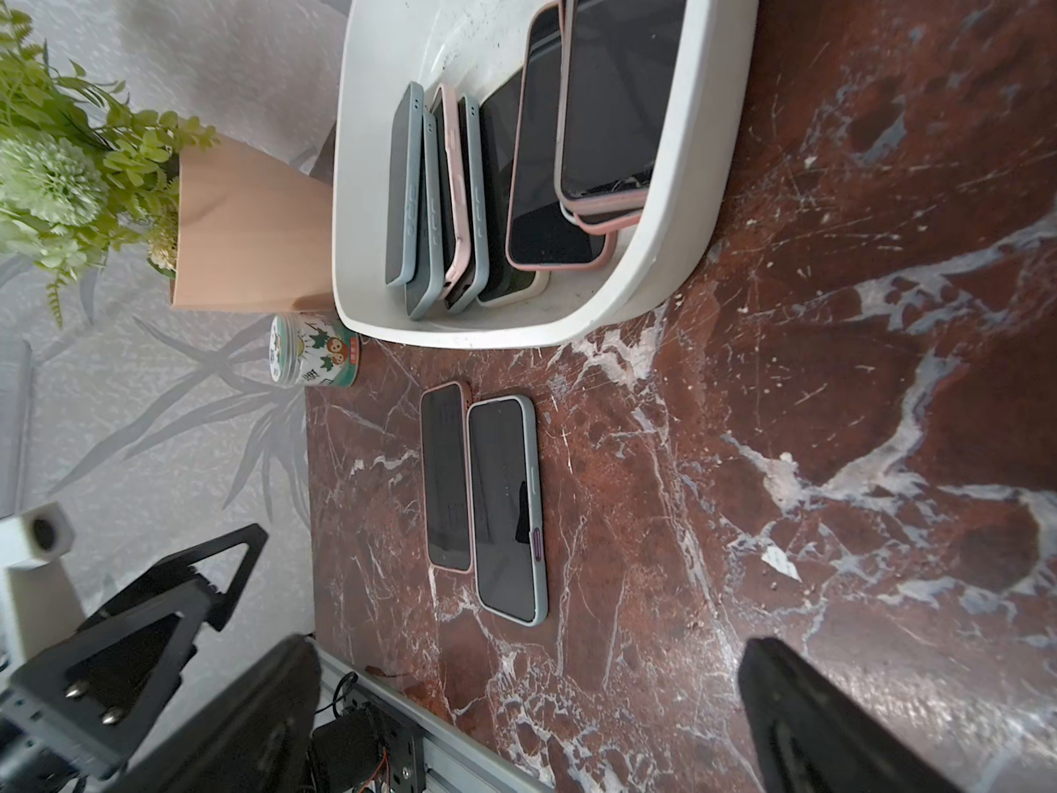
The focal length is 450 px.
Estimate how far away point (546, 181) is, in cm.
27.5
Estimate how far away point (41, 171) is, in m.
0.357
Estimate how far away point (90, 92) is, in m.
0.418
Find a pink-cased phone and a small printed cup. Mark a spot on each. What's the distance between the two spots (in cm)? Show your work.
Pink-cased phone: at (452, 144), depth: about 33.9 cm
Small printed cup: at (312, 342), depth: about 53.2 cm
Difference in the image plane: about 23.2 cm
Depth difference = 53.2 - 33.9 = 19.3 cm
Straight-line distance = sqrt(difference in the image plane^2 + depth difference^2) = sqrt(23.2^2 + 19.3^2) = 30.2 cm
